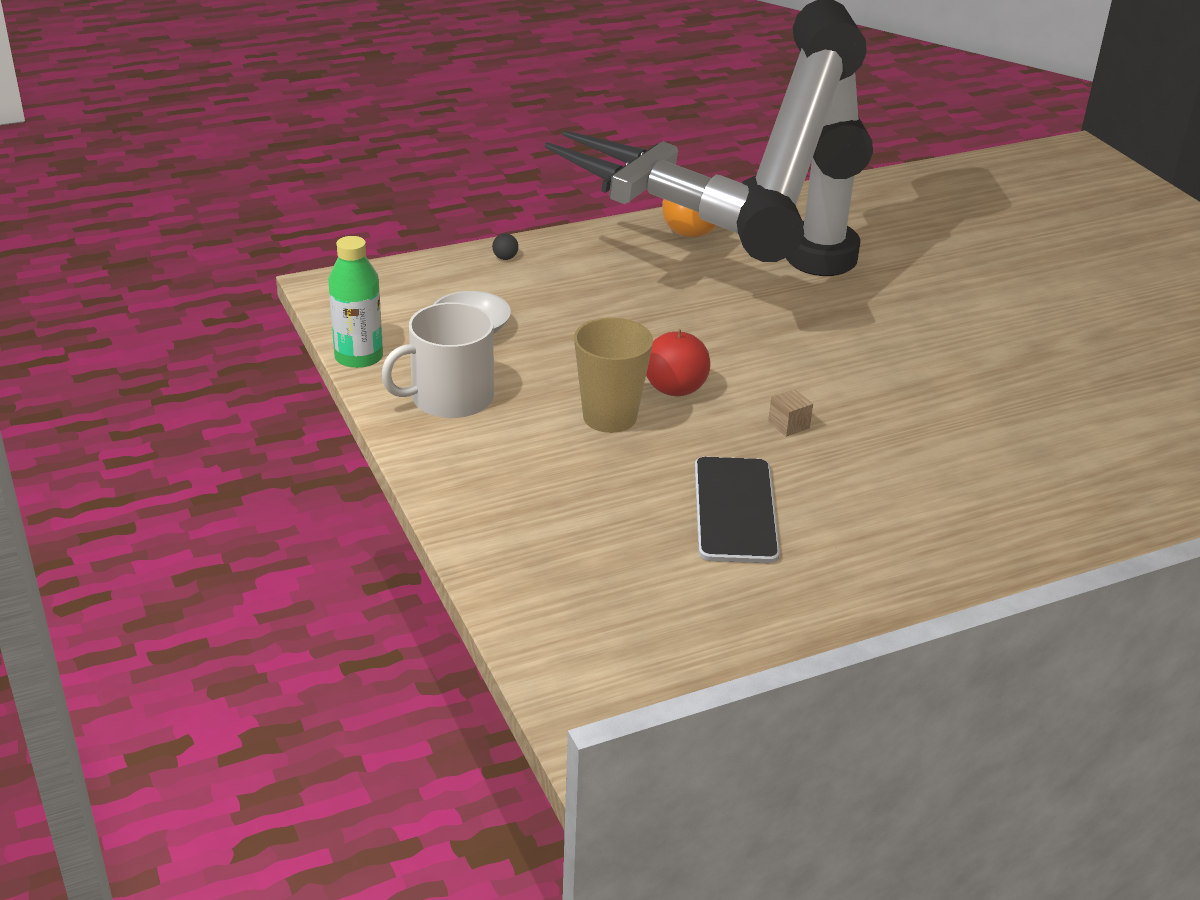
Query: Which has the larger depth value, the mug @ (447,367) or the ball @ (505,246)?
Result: the ball
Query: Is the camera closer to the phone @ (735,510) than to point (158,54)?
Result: yep
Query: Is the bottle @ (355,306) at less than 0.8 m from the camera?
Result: nope
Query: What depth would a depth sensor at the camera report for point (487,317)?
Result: 1.60 m
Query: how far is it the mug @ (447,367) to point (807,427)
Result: 0.38 m
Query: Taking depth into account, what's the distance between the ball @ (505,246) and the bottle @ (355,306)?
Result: 0.29 m
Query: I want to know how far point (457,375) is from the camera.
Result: 1.58 m
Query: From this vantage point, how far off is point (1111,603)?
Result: 1.27 m
